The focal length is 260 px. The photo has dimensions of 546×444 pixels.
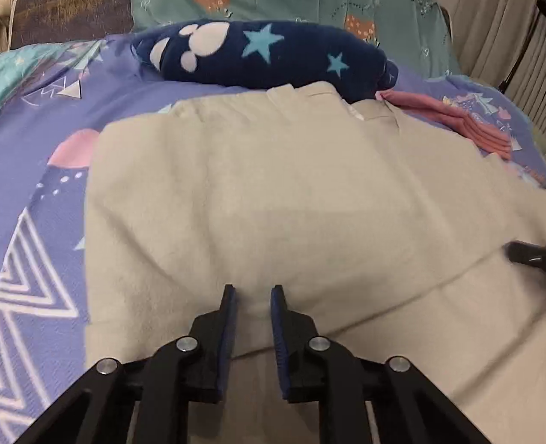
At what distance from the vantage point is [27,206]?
4.72 inches

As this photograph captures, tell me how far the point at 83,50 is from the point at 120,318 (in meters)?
0.563

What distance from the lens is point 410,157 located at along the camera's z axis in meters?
0.225

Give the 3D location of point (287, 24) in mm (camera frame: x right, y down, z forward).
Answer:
(23, -242, 258)

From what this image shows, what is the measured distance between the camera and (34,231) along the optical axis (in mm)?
114

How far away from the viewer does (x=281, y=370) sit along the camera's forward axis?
7.1 cm

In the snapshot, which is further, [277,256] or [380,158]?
[380,158]

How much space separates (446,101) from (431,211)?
0.690 m

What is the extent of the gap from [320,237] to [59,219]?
0.523 ft

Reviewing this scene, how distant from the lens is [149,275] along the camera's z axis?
0.333 feet

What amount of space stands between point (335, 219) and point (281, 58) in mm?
218

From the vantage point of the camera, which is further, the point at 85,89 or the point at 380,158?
the point at 85,89

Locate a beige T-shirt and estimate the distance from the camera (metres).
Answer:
(300, 189), 0.161 metres

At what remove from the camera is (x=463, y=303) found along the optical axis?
131mm

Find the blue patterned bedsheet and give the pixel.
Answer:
(0,207)

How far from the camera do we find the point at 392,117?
27.4 cm

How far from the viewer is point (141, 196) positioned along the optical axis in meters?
0.133

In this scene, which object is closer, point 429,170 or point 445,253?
point 445,253

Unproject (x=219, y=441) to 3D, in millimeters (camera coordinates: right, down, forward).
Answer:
(-18, 81, 71)
